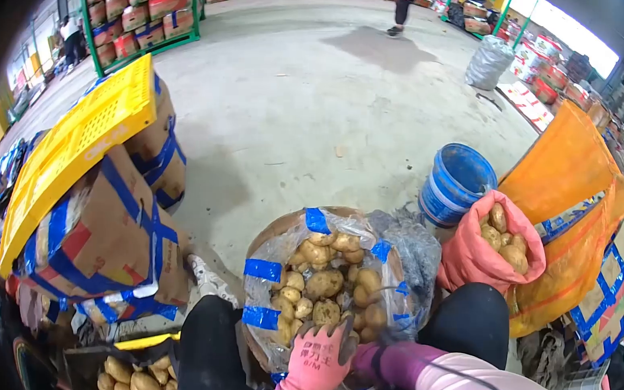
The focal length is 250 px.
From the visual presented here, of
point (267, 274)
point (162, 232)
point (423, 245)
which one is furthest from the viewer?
point (423, 245)

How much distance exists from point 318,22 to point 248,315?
2.695 meters

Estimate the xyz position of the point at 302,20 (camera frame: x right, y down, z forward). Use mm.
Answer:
(-184, -1804, 2112)

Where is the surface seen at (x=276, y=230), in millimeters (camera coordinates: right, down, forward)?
(-92, 88, 629)

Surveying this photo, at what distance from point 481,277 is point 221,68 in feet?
6.425

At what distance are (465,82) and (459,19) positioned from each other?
274.2 centimetres

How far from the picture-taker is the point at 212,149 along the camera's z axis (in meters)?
1.164

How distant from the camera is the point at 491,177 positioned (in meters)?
0.780

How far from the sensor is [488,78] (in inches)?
64.34

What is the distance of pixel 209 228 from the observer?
2.860 feet

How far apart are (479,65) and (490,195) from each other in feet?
5.755

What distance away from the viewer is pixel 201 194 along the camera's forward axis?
0.971 m

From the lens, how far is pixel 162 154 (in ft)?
2.352

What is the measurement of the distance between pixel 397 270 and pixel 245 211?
23.66 inches

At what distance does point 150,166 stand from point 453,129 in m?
1.570

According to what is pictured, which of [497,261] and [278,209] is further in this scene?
[278,209]

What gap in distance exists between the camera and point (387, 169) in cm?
109.1

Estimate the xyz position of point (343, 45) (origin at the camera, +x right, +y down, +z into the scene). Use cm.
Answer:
(22.1, -131.6, 187.1)

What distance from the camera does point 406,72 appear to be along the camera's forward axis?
5.794ft

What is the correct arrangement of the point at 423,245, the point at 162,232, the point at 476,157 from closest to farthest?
the point at 162,232, the point at 423,245, the point at 476,157

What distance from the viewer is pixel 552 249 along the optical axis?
1.543 ft

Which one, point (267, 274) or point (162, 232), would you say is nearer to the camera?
point (267, 274)

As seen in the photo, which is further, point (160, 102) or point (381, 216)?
point (381, 216)
